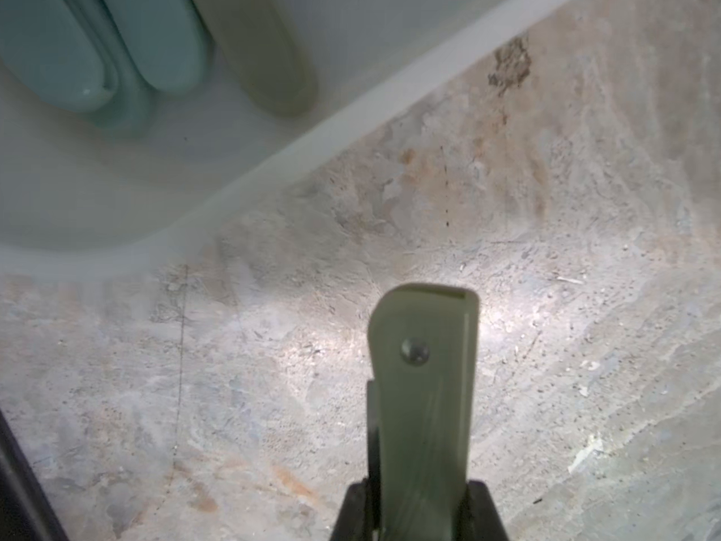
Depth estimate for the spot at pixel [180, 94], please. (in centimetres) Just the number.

13.4

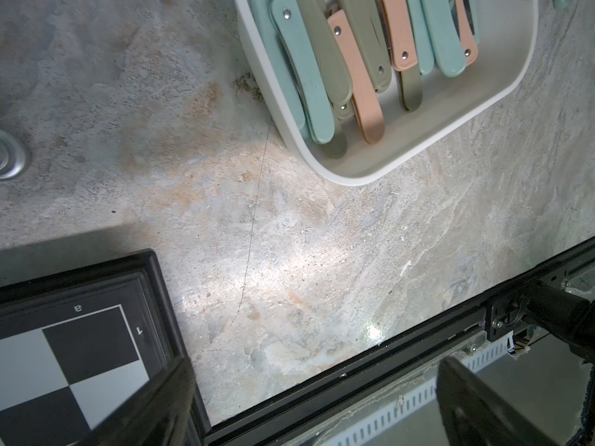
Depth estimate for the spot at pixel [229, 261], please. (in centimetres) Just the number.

22.3

